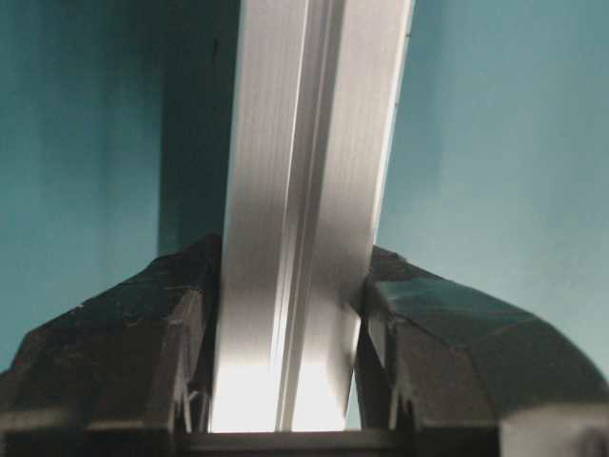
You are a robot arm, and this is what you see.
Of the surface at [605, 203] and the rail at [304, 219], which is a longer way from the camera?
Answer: The surface at [605, 203].
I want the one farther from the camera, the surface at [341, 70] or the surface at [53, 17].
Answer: The surface at [53, 17].
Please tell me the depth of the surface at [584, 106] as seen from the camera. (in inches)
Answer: 6.3 inches.
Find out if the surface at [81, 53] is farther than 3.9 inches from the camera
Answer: Yes.
